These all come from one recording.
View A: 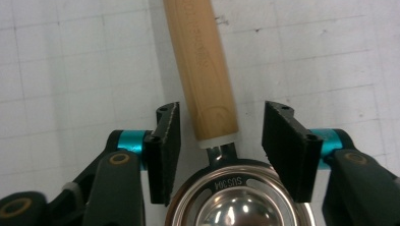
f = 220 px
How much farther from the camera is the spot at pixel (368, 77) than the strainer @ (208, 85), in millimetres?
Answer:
That's about 21 mm.
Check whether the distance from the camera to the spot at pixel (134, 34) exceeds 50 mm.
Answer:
Yes.
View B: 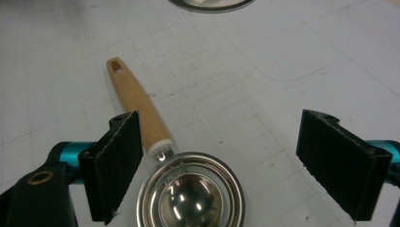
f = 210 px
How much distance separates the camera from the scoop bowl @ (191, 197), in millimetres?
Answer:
It's roughly 144 mm from the lens.
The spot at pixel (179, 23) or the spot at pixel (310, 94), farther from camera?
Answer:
The spot at pixel (179, 23) is deeper.
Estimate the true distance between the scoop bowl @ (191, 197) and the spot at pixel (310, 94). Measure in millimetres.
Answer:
I get 150 mm.
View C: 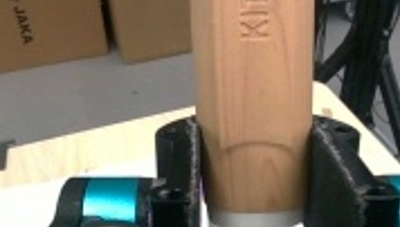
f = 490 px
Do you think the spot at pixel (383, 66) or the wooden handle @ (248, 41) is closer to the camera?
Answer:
Should be the wooden handle @ (248, 41).
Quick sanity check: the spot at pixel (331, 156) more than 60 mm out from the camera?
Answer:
Yes.
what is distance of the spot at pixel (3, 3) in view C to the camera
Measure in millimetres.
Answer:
Estimated at 1813 mm.
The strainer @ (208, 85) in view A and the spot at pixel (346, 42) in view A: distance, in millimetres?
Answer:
Best guess: 84 mm.
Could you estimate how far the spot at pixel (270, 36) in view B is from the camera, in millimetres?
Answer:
Looks like 254 mm.
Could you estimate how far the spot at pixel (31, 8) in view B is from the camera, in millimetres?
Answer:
Somewhere near 297 mm.
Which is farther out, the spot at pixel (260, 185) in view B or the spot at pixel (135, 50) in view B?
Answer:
the spot at pixel (135, 50) in view B
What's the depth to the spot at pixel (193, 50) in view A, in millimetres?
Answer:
The depth is 101 mm.
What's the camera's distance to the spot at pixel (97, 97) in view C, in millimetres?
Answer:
It's roughly 1827 mm from the lens.
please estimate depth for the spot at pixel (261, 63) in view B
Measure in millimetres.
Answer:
The depth is 230 mm.
